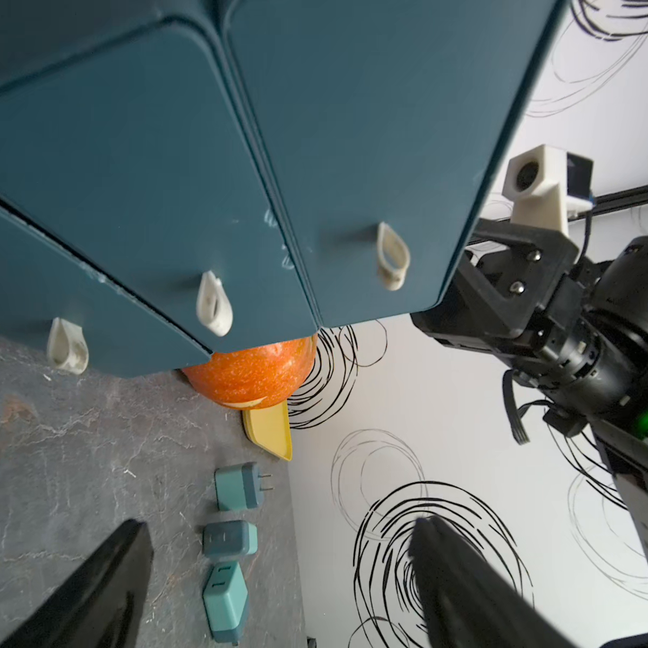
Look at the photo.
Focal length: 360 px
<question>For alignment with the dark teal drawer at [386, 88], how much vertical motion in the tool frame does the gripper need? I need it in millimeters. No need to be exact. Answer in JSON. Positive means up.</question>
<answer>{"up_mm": 96}</answer>
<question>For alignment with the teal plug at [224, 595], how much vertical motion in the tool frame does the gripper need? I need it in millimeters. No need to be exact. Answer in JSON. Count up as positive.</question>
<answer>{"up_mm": -249}</answer>
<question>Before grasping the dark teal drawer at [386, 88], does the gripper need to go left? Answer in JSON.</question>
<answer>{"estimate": false}</answer>
